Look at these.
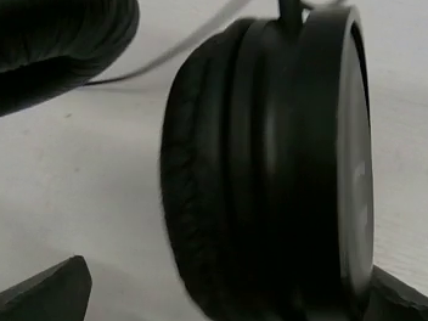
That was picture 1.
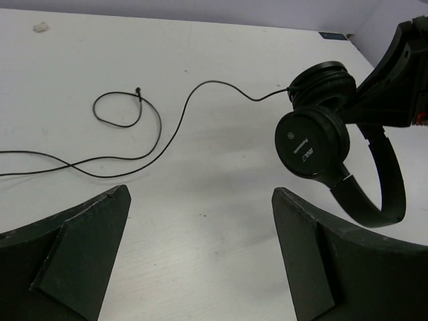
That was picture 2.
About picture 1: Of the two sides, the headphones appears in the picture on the left.
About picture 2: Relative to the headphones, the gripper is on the left.
